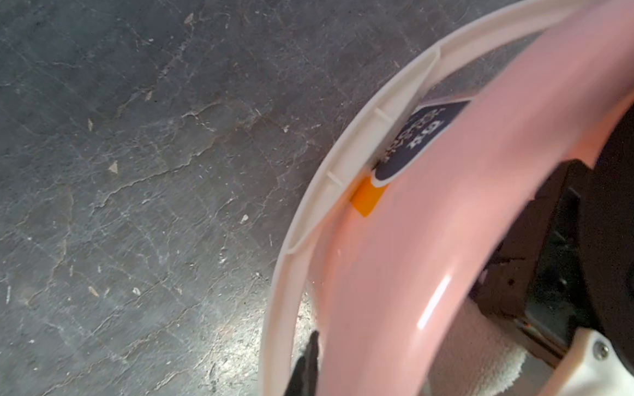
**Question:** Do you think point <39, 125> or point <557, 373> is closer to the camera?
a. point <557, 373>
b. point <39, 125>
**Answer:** a.

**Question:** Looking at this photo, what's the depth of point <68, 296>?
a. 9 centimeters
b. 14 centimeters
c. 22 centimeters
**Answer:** c.

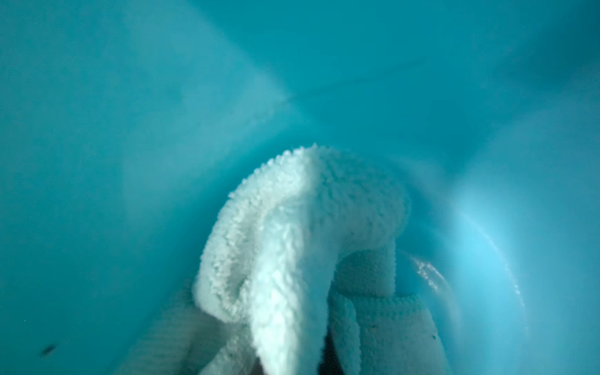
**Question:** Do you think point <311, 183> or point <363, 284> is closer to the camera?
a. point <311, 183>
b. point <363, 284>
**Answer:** a.

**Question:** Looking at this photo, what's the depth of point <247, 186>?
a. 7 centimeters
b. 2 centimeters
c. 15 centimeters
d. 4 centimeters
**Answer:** a.

